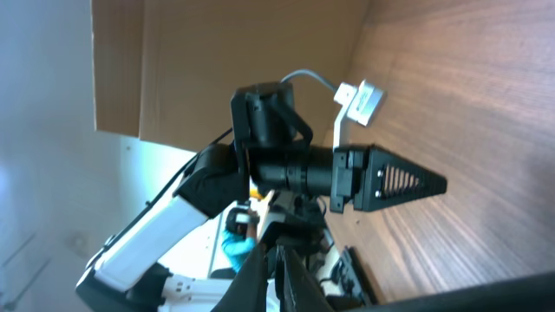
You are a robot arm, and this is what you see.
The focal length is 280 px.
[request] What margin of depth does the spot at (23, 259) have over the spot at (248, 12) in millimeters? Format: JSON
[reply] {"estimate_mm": 2133}
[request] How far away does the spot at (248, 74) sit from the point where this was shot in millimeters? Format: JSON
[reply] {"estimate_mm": 845}
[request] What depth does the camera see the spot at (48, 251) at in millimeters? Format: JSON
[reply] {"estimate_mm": 2881}
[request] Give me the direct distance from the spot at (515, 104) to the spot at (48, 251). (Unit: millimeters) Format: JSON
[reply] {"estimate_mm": 3815}
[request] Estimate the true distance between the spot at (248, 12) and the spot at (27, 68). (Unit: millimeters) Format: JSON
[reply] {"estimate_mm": 2265}
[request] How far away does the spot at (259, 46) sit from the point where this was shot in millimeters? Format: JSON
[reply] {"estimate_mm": 811}
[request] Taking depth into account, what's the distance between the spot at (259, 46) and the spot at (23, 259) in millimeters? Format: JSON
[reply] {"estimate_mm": 3606}
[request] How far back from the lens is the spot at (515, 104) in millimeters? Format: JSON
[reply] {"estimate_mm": 314}
